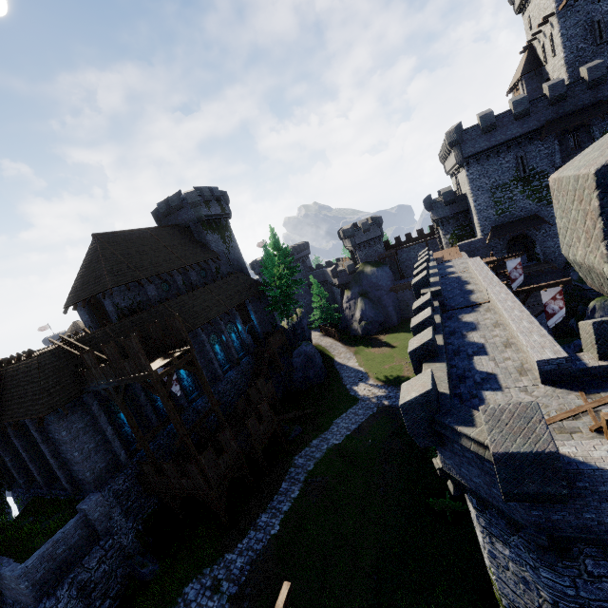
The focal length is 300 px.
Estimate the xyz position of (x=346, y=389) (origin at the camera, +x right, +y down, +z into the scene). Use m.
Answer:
(5.04, 10.13, 36.22)

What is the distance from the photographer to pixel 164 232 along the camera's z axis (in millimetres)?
35812

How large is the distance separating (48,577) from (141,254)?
2451 centimetres

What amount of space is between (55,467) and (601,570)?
2626 centimetres

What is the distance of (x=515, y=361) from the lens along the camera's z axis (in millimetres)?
13125

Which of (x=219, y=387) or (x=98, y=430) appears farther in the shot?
(x=219, y=387)

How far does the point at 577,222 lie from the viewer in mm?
3908

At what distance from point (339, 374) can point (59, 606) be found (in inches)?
1216

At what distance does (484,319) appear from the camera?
18.0 meters

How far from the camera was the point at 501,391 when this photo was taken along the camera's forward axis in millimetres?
11648

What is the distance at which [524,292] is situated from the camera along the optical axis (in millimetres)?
19172

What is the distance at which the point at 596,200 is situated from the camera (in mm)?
3344

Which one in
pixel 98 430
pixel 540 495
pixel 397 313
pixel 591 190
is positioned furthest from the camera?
pixel 397 313

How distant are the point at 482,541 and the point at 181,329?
1791 cm

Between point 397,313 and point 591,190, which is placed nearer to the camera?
point 591,190

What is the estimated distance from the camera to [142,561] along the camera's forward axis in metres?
17.9

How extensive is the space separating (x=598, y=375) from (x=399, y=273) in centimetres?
4295

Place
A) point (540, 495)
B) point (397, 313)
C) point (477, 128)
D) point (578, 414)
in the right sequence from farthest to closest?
point (397, 313), point (477, 128), point (578, 414), point (540, 495)

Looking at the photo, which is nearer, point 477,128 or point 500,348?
point 500,348

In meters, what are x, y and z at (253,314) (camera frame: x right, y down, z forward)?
(-6.24, 1.34, 37.34)

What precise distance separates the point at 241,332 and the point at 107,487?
18.6 metres

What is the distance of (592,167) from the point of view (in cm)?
334

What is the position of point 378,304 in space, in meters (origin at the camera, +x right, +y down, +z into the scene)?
(12.35, 0.08, 50.34)
